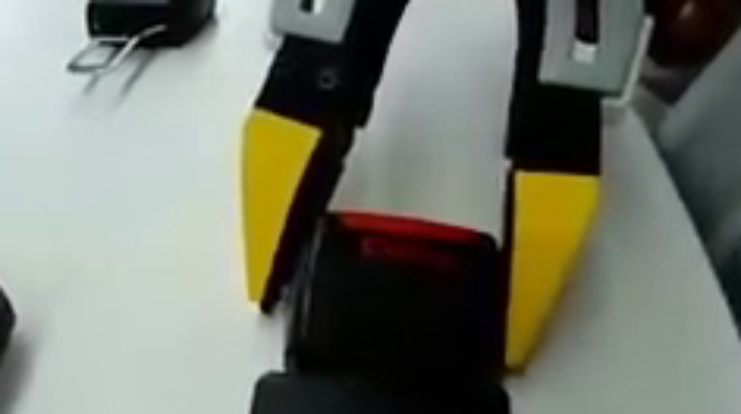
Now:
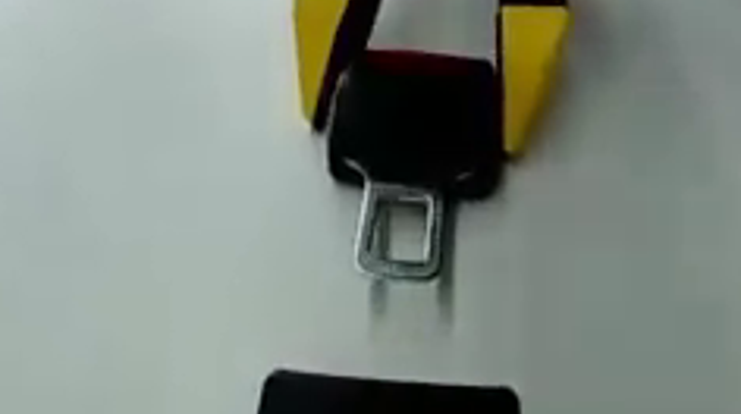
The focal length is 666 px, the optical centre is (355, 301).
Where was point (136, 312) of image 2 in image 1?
out of view
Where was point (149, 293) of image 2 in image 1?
out of view
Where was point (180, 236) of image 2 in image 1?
out of view
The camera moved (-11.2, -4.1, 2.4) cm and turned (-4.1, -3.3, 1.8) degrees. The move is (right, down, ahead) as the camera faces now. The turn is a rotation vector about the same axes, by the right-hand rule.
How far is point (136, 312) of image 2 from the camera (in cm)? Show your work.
In image 1: out of view, so can't triangulate
Estimated depth ~ 17.7 cm
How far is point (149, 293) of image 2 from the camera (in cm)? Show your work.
In image 1: out of view, so can't triangulate
Estimated depth ~ 18.1 cm
